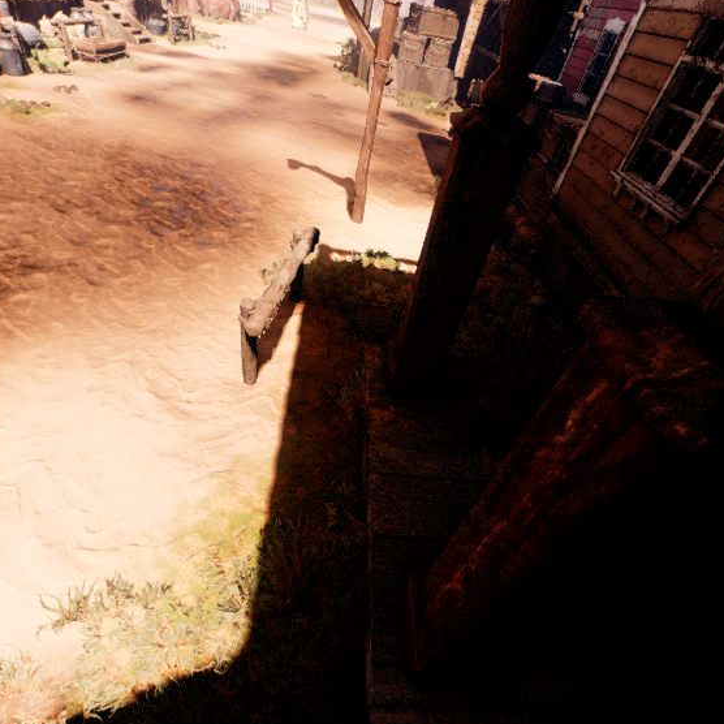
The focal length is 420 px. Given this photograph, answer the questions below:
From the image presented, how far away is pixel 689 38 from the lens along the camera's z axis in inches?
169

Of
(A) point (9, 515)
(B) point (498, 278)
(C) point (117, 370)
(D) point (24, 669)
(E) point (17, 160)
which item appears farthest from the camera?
(E) point (17, 160)

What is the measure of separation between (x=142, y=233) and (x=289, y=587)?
5.27 metres

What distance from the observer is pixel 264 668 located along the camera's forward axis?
232cm

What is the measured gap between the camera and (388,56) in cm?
584

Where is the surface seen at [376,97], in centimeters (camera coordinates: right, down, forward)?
(21, -376, 610)

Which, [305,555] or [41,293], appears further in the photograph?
[41,293]

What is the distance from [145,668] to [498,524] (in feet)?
7.77

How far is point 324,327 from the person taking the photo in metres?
4.97

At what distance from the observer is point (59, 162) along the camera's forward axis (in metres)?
7.17

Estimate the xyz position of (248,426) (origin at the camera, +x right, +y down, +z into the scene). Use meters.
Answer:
(-1.02, 0.59, 3.72)

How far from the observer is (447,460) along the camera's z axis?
253cm

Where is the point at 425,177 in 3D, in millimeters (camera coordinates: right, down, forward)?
(1468, -4255, 9862)

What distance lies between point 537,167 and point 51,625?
10132mm

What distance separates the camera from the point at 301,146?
32.9 feet

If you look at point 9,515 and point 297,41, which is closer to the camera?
point 9,515

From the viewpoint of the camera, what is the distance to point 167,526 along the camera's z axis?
2.94m

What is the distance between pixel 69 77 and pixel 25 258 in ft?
29.8

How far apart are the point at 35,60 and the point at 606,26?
46.0ft

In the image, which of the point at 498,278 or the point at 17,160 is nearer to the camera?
the point at 498,278

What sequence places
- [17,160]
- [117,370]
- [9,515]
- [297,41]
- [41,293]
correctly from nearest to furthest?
[9,515] → [117,370] → [41,293] → [17,160] → [297,41]

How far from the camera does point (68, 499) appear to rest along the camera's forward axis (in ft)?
9.70

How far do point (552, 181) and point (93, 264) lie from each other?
788 centimetres
